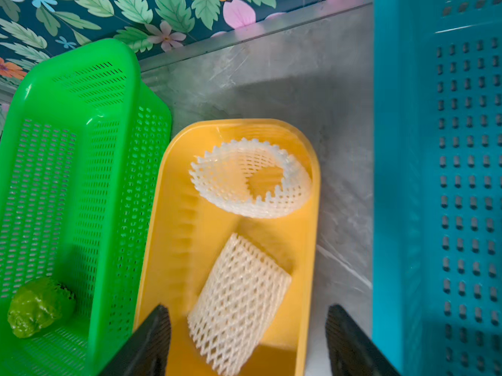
Operator: How much farther forward along the approach axis is the blue basket located at 482,46 than the fingertips in inches? Just the number.
Robot: 7
Operator: What is the lateral distance, with direction, from the gripper tips to the yellow tray located at 192,227 in inches?
Robot: left 2
Operator: how far should the hand go to the side and up or down to be in front of the blue basket located at 482,46
(in inches)
Robot: right 8; up 3
Operator: How far must you still advance to be level with the yellow tray located at 192,227 in inches? Just the number.
Robot: 7
